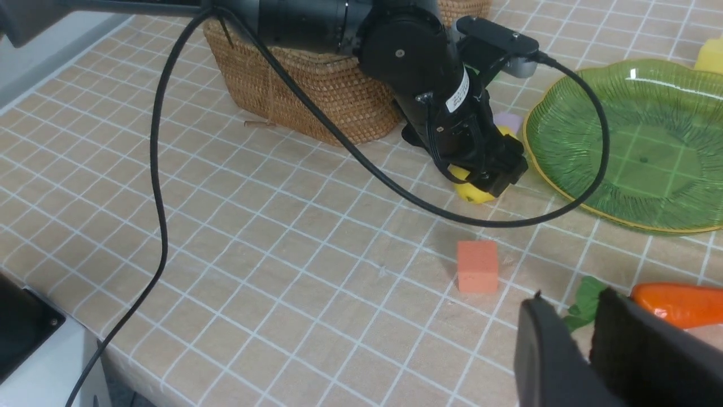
direction to move the plate at (658, 195) to reach the orange cube at (478, 266), left or right: left
The side of the image the basket at (352, 96) must move toward to reach the orange cube at (478, 266) is the right.
In image terms, the vertical direction the orange cube at (478, 266) must move to reach the plate at (658, 195) is up.
the on-screen vertical direction for getting the plate at (658, 195) to the basket at (352, 96) is up
